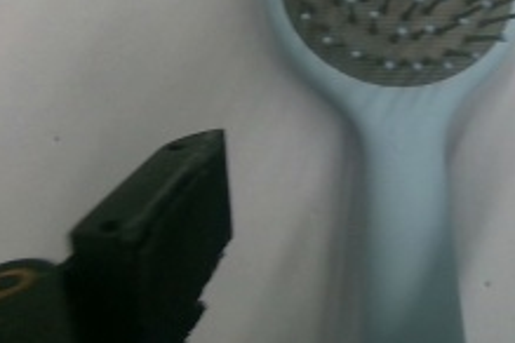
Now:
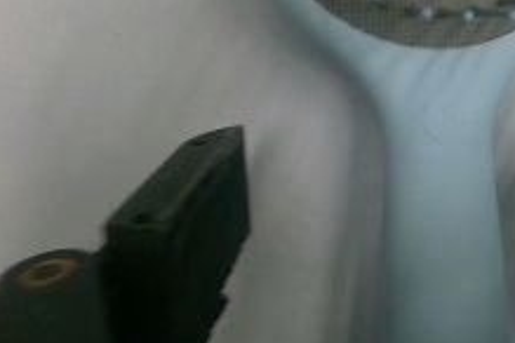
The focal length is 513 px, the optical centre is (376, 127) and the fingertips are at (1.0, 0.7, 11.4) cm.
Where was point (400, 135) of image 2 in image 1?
[374, 151]
